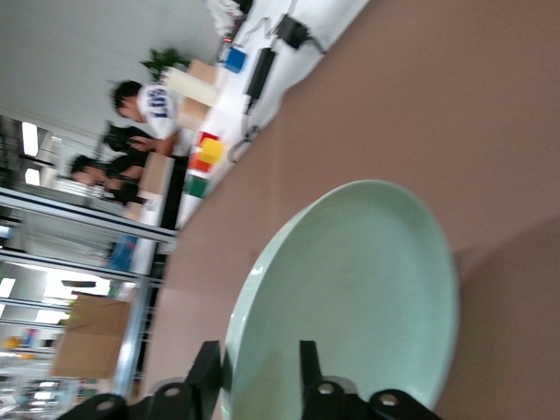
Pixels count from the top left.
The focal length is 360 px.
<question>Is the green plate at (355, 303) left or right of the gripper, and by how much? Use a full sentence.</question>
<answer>To be in line with the green plate at (355, 303), the fingertips should slide 5.1 cm right.</answer>
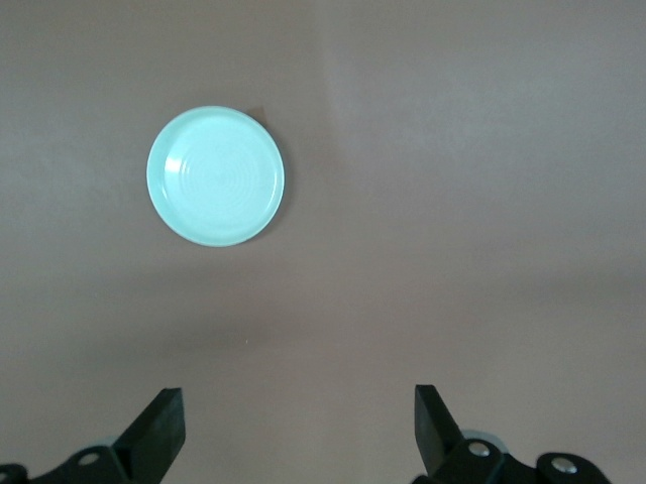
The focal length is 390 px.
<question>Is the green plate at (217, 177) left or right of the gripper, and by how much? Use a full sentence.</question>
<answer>To be in line with the green plate at (217, 177), the fingertips should slide 14.1 cm left.</answer>
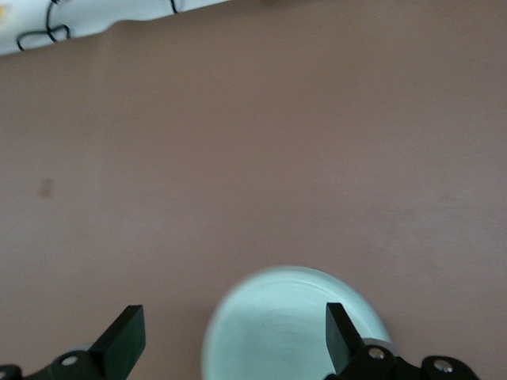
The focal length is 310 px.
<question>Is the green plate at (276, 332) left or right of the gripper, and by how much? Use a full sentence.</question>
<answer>To be in line with the green plate at (276, 332), the fingertips should slide 3.1 cm right.</answer>
